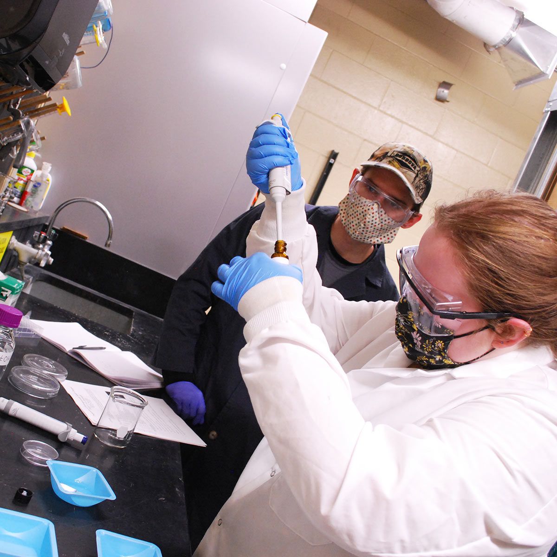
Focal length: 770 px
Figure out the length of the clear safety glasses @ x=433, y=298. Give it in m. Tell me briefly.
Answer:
0.19 m or so.
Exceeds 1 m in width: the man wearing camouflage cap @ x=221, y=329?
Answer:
No
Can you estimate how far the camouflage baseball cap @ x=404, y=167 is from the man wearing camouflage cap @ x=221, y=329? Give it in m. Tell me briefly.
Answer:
I'd say 0.57 m.
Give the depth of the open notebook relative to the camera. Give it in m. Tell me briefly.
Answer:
Approximately 1.51 m.
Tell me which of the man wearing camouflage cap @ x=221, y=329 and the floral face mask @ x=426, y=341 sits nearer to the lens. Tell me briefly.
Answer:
The floral face mask is closer to the camera.
